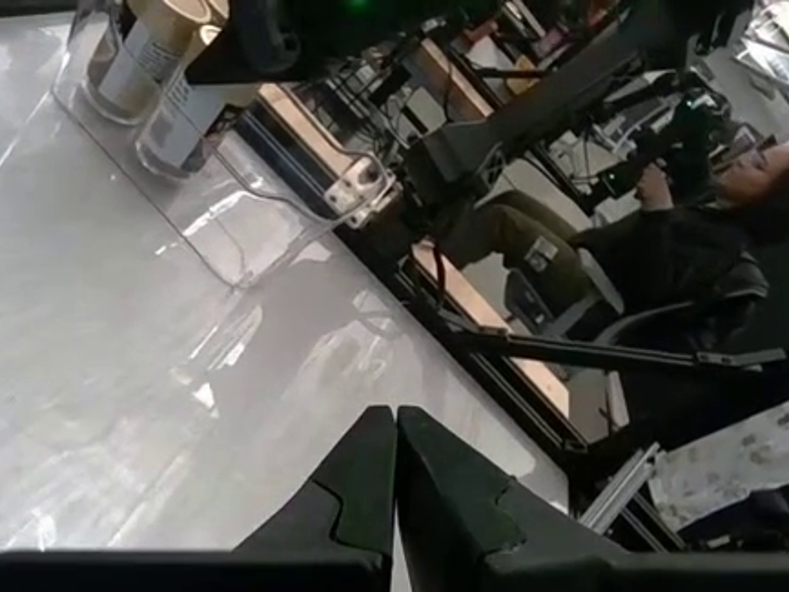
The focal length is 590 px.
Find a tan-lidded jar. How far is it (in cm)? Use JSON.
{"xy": [192, 117], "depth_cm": 46.1}
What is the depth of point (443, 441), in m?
0.087
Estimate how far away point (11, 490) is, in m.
0.298
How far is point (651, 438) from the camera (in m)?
0.662
